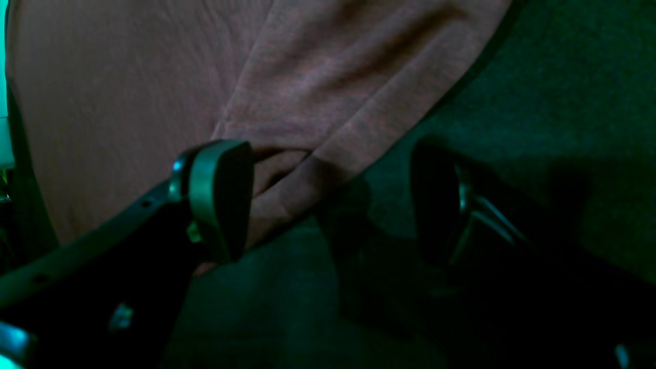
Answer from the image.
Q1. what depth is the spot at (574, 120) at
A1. Looks like 8.3 cm.

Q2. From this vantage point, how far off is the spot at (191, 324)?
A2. I'd estimate 24.9 cm.

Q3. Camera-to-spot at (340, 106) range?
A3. It's roughly 12.2 cm from the lens.

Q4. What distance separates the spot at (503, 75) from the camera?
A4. Around 9.0 cm.

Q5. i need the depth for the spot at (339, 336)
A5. The spot at (339, 336) sits about 15.4 cm away.

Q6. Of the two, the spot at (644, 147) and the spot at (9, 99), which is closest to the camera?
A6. The spot at (644, 147) is nearer.

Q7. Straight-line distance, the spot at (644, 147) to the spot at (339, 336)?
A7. About 14.7 cm apart.

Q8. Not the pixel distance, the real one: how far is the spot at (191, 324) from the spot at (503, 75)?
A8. approx 28.7 cm

